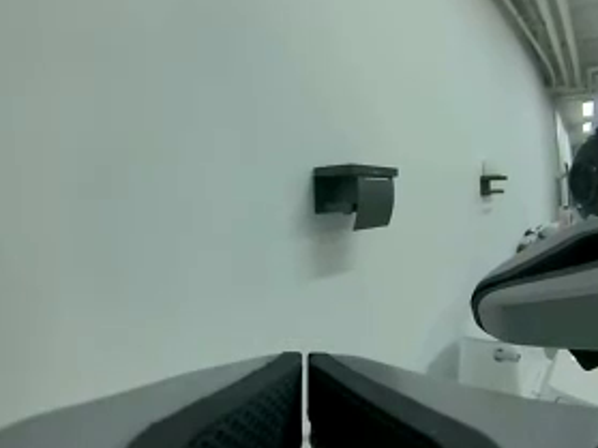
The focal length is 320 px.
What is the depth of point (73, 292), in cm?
37.8
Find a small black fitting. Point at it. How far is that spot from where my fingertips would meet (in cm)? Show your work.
Where the fingertips would meet: pixel (320, 344), depth: about 11.0 cm
Small black fitting: pixel (354, 191), depth: about 62.0 cm
Ahead = object depth - fingertip depth = 62.0 - 11.0 = 51.0 cm
Right of the fingertips: about 10.1 cm
Down from the fingertips: about -6.2 cm
Distance = sqrt(ahead^2 + right^2 + down^2) = sqrt(51.0^2 + 10.1^2 + (-6.2)^2) = 52.4 cm
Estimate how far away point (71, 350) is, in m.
0.37
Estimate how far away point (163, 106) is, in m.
0.47
